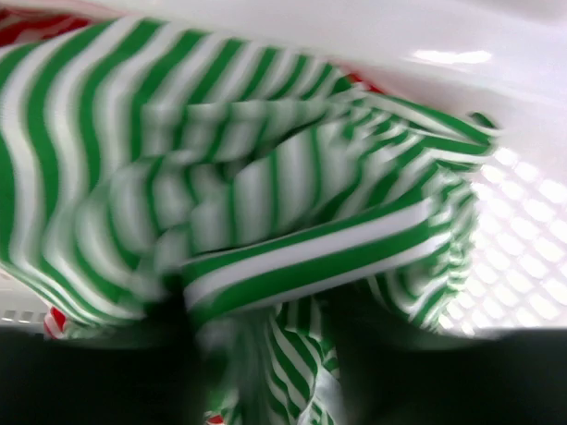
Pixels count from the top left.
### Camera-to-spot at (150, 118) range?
In this image, the depth of the spot at (150, 118) is roughly 3.9 in.

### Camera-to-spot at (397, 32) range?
In this image, the depth of the spot at (397, 32) is roughly 6.2 in.

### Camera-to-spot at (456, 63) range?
In this image, the depth of the spot at (456, 63) is roughly 6.7 in.

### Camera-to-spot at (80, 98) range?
In this image, the depth of the spot at (80, 98) is roughly 3.8 in.

